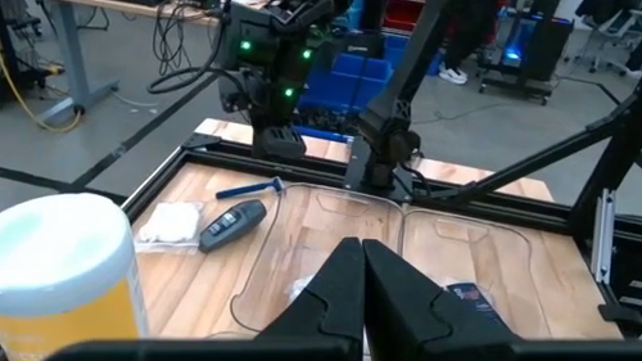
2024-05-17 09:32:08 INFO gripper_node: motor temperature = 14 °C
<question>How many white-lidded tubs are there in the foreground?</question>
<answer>One</answer>
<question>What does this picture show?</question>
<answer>A robot workspace with a wooden tabletop holding a clear plastic tray and several small items, with a black robot arm behind it and a white-lidded tub in the foreground.</answer>
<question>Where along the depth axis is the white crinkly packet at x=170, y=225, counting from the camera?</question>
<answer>63 centimeters</answer>
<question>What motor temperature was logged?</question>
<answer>The logged motor temperature was 14 °C.</answer>
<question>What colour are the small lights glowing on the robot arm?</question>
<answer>Green</answer>
